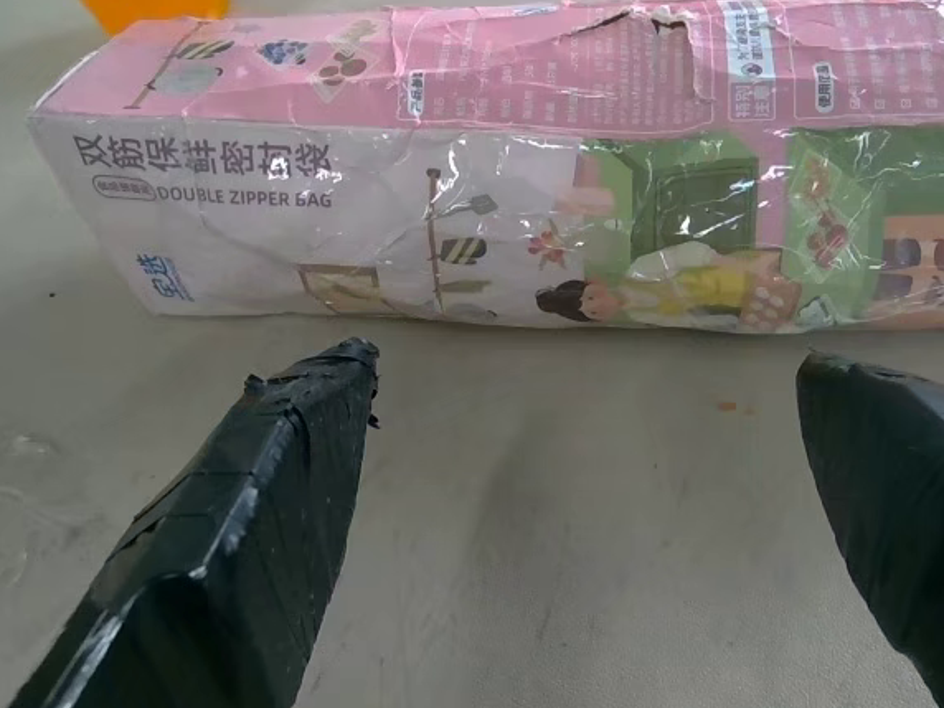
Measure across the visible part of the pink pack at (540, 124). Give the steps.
True size ≈ 7.6 cm
Endpoints: (540, 4), (542, 327)
Apparent size = √((542 - 540)² + (327 - 4)²) = 323 px
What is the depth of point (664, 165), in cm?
13.3
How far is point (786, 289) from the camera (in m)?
0.140
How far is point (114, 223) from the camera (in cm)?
15.3
